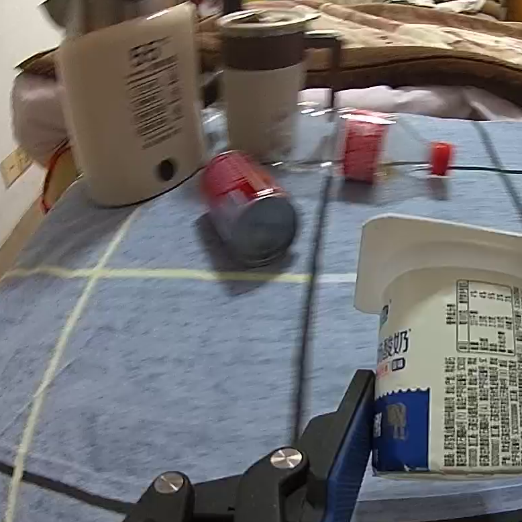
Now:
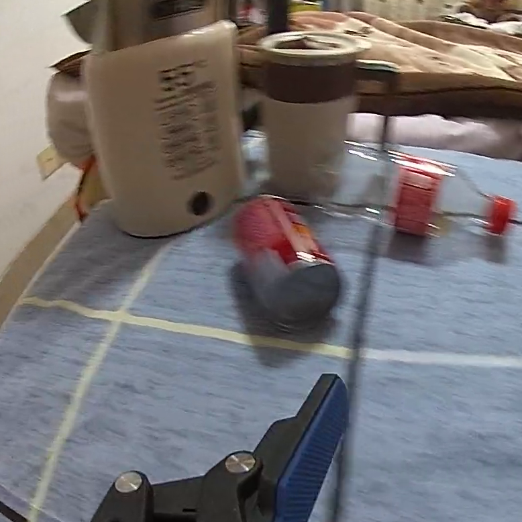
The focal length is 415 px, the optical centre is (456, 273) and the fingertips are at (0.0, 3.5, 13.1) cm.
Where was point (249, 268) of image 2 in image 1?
[215, 214]
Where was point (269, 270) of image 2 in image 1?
[233, 208]
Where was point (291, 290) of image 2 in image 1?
[253, 226]
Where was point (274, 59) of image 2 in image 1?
[231, 33]
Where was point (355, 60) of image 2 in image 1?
[305, 30]
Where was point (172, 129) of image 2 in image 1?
[141, 100]
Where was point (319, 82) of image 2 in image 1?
[272, 50]
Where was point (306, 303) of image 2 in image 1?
[267, 240]
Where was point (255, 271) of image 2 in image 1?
[220, 214]
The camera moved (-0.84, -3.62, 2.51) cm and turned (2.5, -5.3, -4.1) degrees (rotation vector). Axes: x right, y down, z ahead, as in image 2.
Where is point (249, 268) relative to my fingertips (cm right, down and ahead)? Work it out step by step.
In image 1: (215, 214)
Lens distortion: too large to triangulate
Estimated depth ≈ 21.9 cm
Right of the camera ≈ -12.0 cm
Down from the camera ≈ -0.3 cm
From the fingertips = (right, down, depth) - fingertips = (-12.0, -0.3, 21.9) - (0.0, 3.5, 13.1) = (-12.0, -3.8, 8.8) cm
Would the fingertips close on that exact spot? no
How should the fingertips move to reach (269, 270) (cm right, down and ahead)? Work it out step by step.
In image 1: (233, 208)
Lens distortion: too large to triangulate
Estimated depth ≈ 20.6 cm
Right of the camera ≈ -10.0 cm
Down from the camera ≈ -0.2 cm
From the fingertips = (right, down, depth) - fingertips = (-10.0, -0.2, 20.6) - (0.0, 3.5, 13.1) = (-10.0, -3.7, 7.5) cm
Would the fingertips close on that exact spot? no
